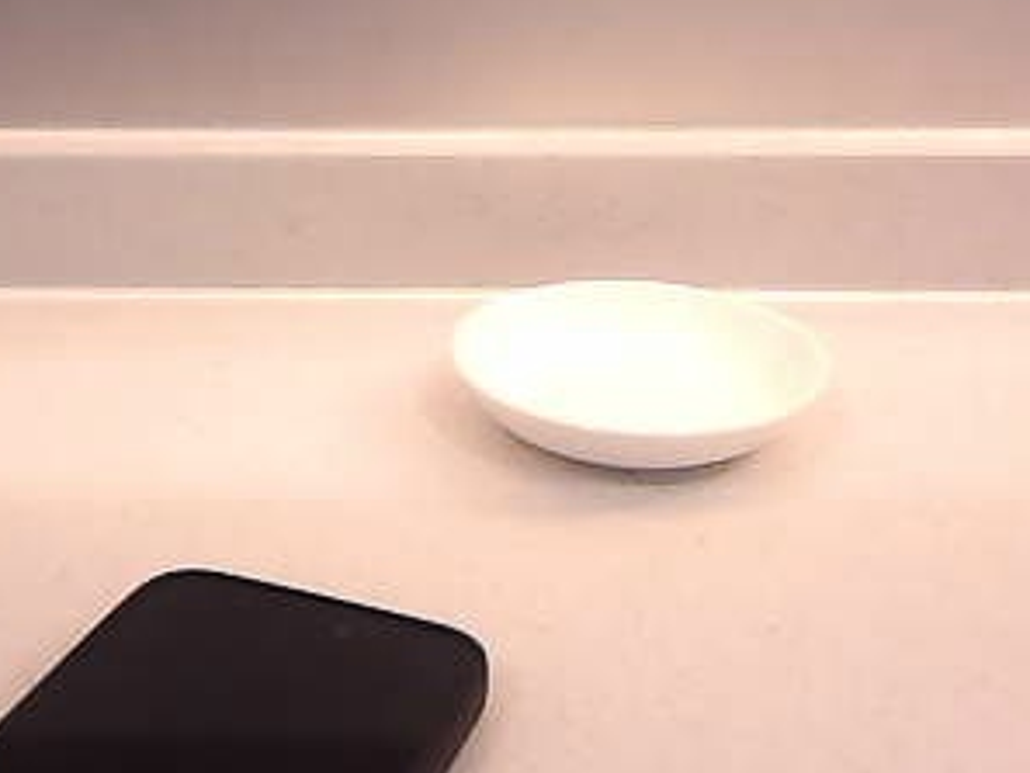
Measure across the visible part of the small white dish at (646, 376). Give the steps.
True size ≈ 10.0 cm
Edges: (462, 374), (827, 374)
Size in pixels = 827 − 462 = 365 px
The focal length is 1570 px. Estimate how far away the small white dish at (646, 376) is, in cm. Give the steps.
Distance = focal length × true size ÷ size in pixels = 1570 × 10.0 ÷ 365 = 43.0 cm
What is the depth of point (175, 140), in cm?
51.9
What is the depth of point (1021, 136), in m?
0.513
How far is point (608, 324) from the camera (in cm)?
47.2
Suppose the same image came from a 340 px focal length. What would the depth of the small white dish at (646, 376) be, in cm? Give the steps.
Distance = focal length × true size ÷ size in pixels = 340 × 10.0 ÷ 365 = 9.3 cm
